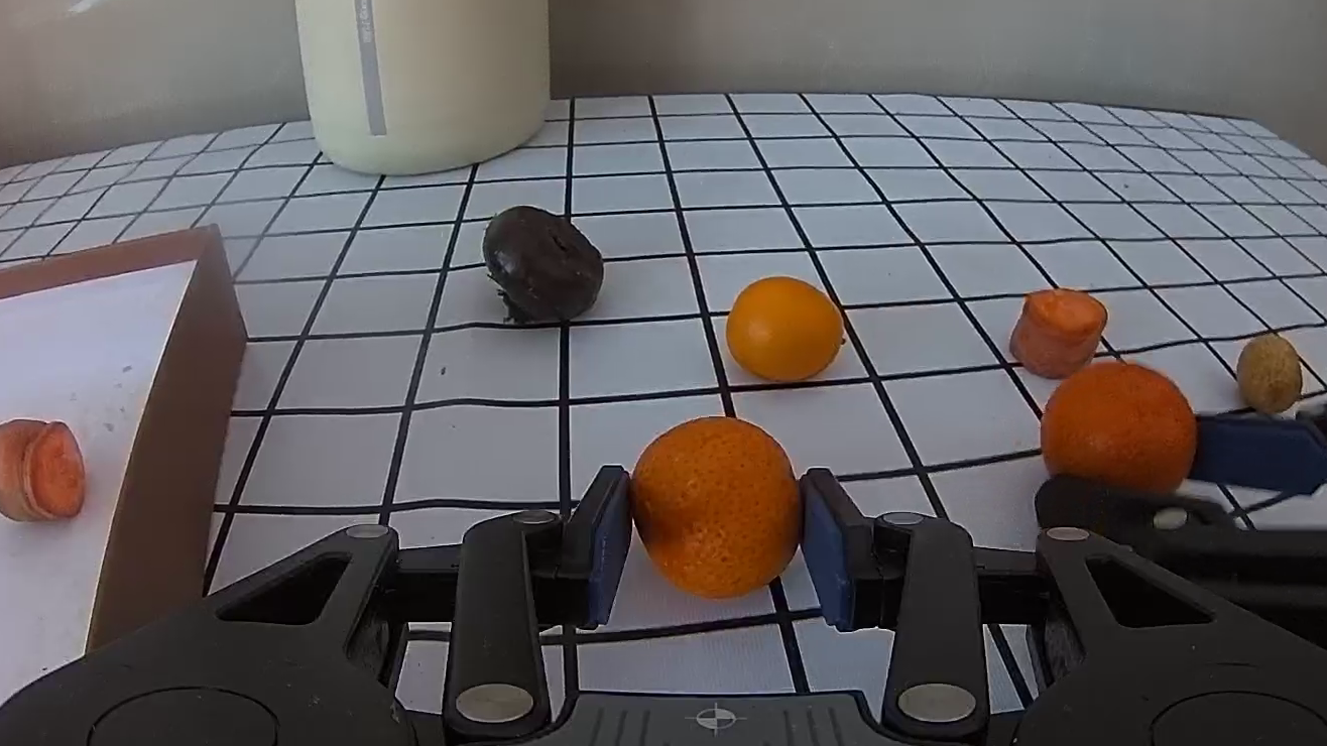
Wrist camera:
[request] How wide is the tangerine, for grasping purposes in millimeters?
[reply] ~32 millimetres.
[request] Find the real distance, not the image one, between the tangerine located at [714, 504] and the checked worktop located at [919, 234]. Answer in millimeters.
[reply] ~210 millimetres.
[request] Range to the tangerine in millimeters?
[reply] ~135 millimetres.
